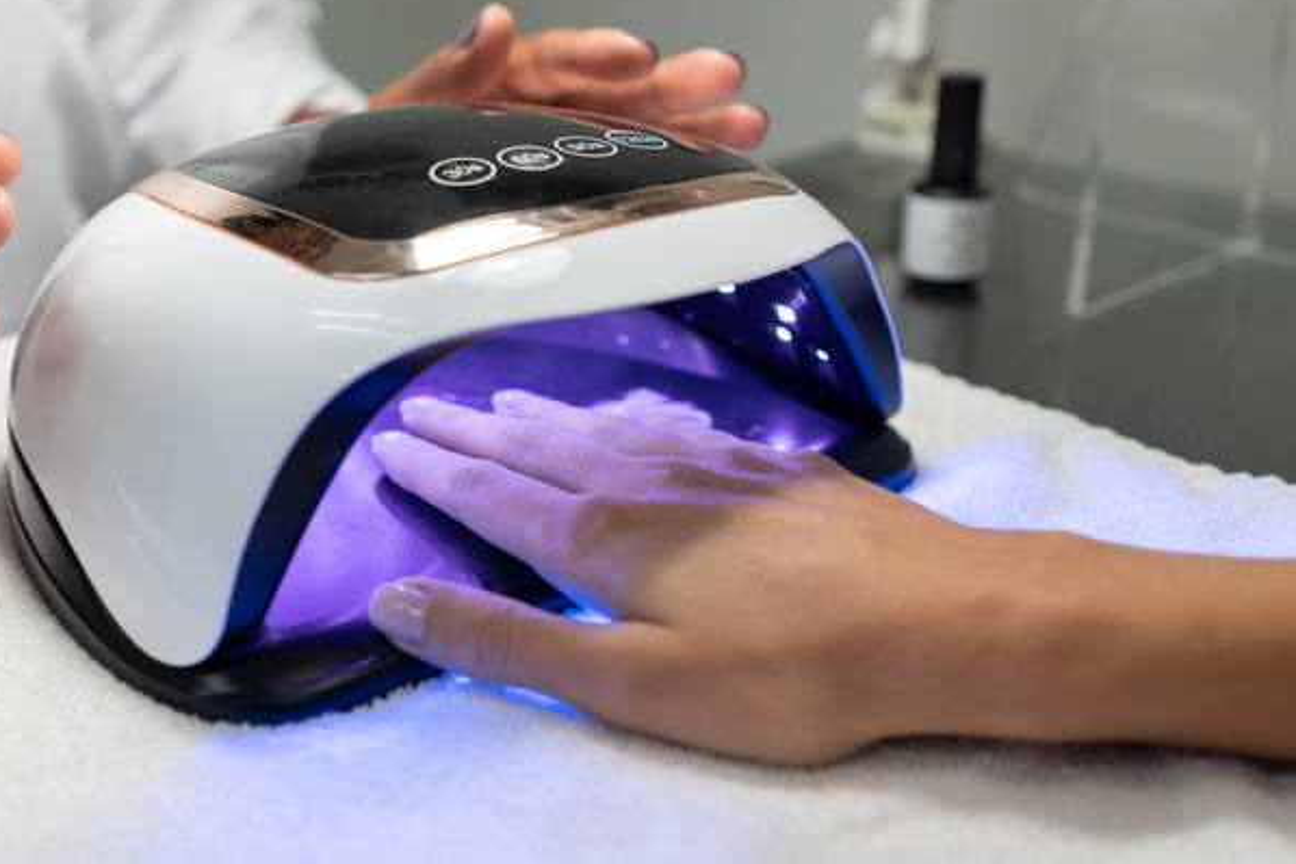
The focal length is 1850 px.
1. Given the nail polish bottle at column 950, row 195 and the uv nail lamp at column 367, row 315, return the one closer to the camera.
The uv nail lamp.
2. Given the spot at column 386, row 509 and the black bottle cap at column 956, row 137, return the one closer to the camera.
The spot at column 386, row 509.
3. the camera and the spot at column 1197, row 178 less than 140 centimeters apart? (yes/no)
Yes.
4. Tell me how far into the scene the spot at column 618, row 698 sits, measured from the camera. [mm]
Roughly 409 millimeters.
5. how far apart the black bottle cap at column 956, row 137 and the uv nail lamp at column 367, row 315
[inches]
Roughly 13.8 inches.
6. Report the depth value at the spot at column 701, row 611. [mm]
Roughly 407 millimeters.
